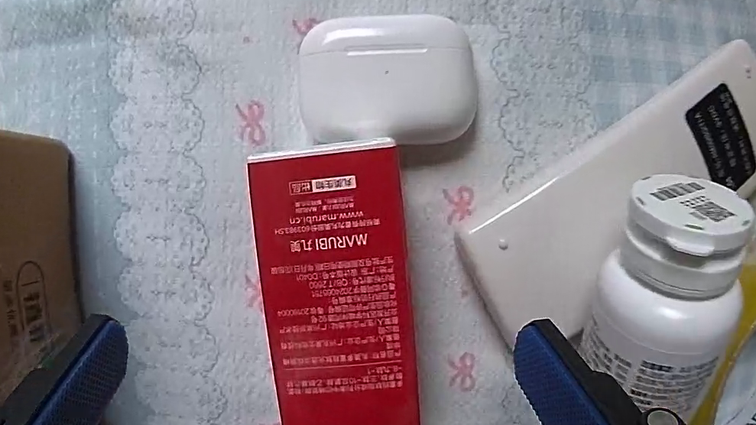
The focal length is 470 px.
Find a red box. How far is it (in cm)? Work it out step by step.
Pixel: (329, 206)
Edges: (266, 321), (411, 307)
Apparent size = sqrt((411 - 266)^2 + (321 - 307)^2) = 146 px
True size: about 3.9 cm
Distance from the camera = focal length * true size / apparent size = 470 * 3.9 / 146 = 12.6 cm
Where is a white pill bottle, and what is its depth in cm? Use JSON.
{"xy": [668, 295], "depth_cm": 9.3}
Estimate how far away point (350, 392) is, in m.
0.123
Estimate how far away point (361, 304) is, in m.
0.122
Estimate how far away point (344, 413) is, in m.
0.123
